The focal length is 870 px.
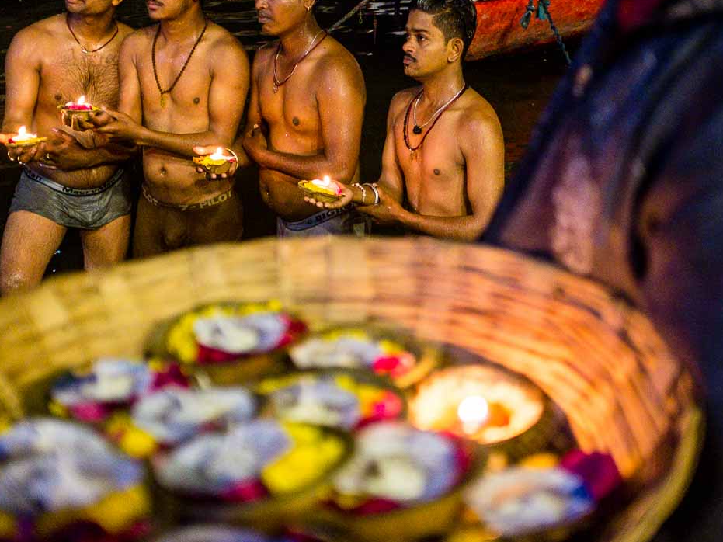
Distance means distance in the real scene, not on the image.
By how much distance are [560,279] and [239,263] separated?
0.86 m

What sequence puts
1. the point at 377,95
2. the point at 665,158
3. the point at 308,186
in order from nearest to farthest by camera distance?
the point at 665,158
the point at 308,186
the point at 377,95

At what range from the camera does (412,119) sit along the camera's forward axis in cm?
525

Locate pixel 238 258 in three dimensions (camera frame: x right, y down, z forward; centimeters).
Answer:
(-32, -3, 230)

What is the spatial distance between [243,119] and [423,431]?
574 centimetres

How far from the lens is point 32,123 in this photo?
6.01m

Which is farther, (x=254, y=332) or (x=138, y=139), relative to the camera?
(x=138, y=139)

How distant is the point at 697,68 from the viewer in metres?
1.40

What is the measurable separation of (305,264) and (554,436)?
2.59 feet

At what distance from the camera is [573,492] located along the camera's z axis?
1.69 metres

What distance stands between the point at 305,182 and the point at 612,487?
3.06 m

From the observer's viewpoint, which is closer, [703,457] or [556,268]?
[703,457]

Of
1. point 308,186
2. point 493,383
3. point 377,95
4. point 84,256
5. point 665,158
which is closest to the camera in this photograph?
point 665,158

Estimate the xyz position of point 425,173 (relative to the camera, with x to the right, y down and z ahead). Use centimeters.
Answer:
(38, -57, 514)

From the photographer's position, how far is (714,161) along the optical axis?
4.39ft

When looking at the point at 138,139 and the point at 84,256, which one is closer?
the point at 138,139

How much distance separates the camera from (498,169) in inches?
194

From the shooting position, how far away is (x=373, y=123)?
10487 millimetres

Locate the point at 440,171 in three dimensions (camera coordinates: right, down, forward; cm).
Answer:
(46, -58, 507)

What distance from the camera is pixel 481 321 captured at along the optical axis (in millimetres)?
2189

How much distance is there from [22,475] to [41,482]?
0.15 feet

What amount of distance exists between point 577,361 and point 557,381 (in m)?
0.08

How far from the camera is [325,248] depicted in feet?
7.47
